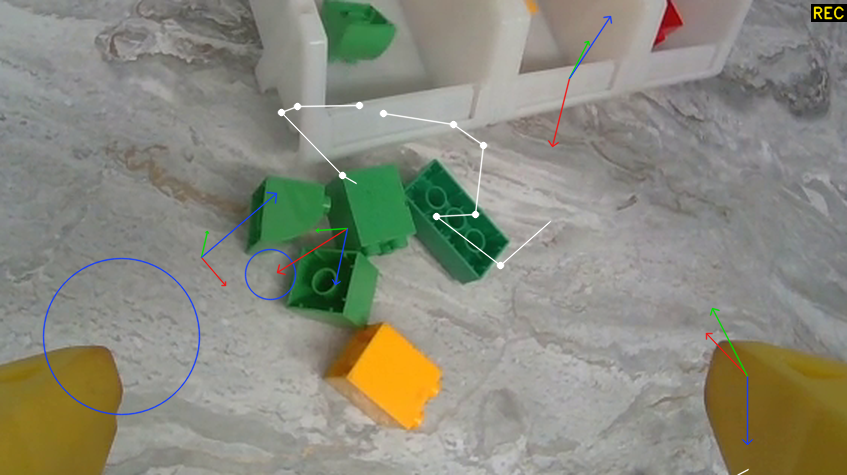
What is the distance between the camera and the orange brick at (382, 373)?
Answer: about 26.9 cm
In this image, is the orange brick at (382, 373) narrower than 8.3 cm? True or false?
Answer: true
